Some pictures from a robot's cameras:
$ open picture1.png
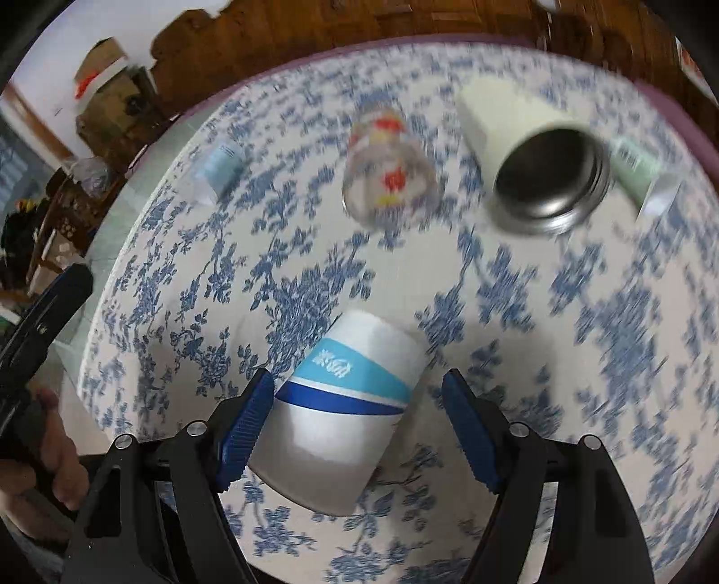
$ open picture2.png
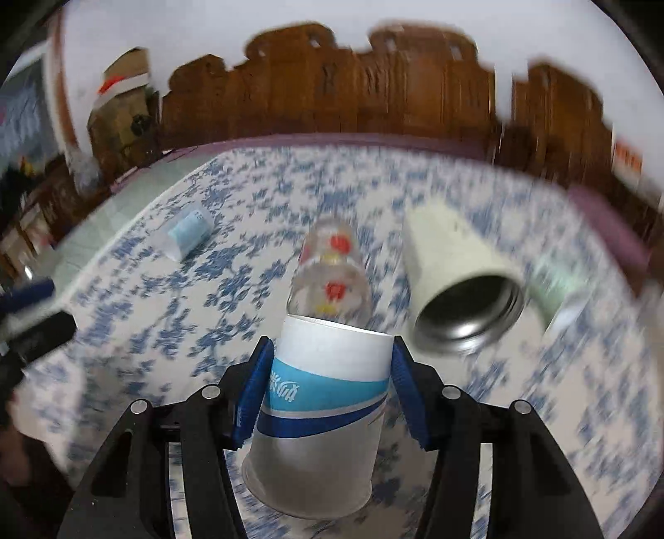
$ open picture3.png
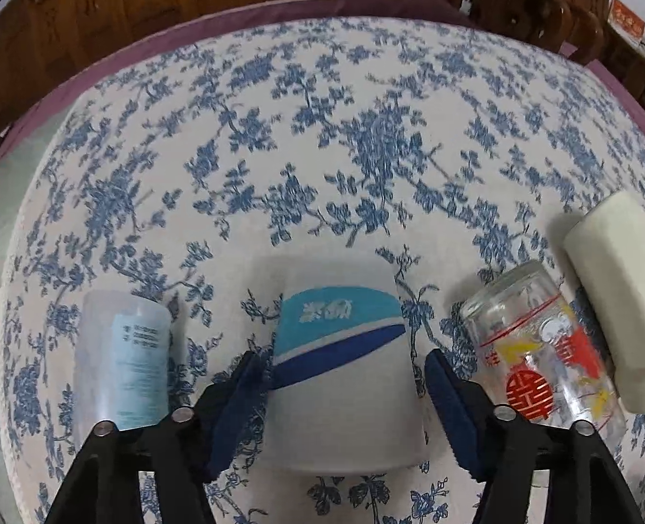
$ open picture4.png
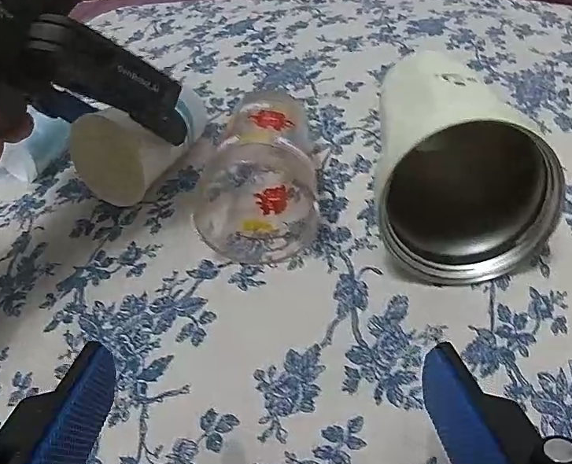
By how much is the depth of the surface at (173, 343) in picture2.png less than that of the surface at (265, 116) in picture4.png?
0.057m
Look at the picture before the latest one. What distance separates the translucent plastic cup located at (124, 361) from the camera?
0.108m
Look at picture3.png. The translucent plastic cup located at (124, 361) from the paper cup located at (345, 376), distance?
0.102m
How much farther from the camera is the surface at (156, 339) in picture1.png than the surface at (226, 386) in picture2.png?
0.152m
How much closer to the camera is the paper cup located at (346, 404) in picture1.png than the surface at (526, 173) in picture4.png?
0.122m
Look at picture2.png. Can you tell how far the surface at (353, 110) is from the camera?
1.049m
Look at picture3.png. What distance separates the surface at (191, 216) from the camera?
0.191m
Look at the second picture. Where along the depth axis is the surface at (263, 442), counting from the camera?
0.090m
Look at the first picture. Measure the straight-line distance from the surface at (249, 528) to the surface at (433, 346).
0.185m
